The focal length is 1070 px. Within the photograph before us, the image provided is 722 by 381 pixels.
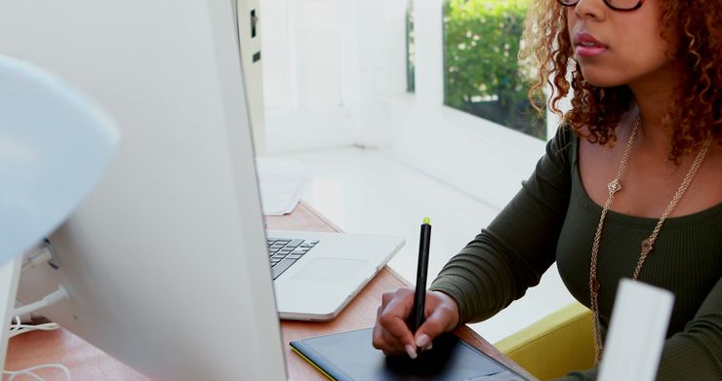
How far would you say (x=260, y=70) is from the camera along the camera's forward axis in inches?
85.8

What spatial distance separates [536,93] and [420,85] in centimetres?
316

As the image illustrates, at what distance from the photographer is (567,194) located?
150 cm

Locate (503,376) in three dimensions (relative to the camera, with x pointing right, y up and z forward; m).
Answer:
(0.15, -0.20, 1.12)

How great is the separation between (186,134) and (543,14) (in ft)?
3.49

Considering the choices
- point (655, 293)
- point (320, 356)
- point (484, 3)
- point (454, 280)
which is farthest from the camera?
point (484, 3)

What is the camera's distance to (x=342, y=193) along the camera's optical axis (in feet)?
14.3

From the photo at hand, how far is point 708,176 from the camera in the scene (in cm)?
128

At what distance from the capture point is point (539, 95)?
1732 millimetres

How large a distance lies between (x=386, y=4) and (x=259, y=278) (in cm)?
438

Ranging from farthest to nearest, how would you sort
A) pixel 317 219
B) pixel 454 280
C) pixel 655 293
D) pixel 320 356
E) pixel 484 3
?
pixel 484 3 > pixel 317 219 > pixel 454 280 > pixel 320 356 > pixel 655 293

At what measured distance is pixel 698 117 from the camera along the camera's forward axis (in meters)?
1.28

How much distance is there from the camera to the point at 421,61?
15.6ft

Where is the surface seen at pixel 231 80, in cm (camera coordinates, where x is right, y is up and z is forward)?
(-7, 6, 61)

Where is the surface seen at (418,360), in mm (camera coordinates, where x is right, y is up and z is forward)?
(63, -189, 1184)

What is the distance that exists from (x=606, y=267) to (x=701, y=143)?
0.20 metres

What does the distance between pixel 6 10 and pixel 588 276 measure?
852 millimetres

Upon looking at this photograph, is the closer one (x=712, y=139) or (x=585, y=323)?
(x=712, y=139)

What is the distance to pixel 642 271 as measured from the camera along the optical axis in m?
1.30

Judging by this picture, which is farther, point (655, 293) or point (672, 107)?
point (672, 107)

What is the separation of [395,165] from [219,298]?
4164 millimetres

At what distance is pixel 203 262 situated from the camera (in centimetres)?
69

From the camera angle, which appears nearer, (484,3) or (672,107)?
(672,107)
